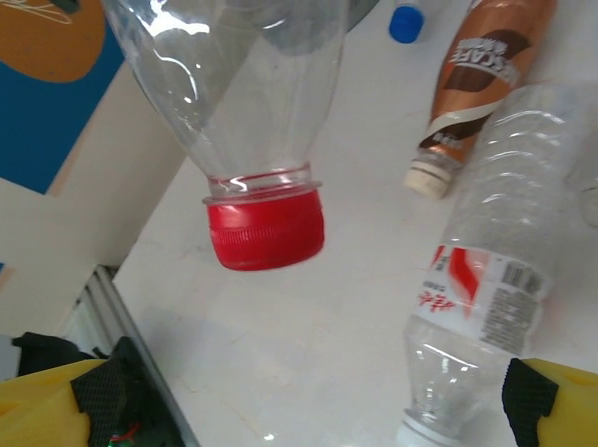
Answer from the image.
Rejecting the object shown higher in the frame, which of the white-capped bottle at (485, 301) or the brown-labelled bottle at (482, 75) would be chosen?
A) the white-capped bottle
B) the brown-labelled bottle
A
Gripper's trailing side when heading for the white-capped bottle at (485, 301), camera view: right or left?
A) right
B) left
B
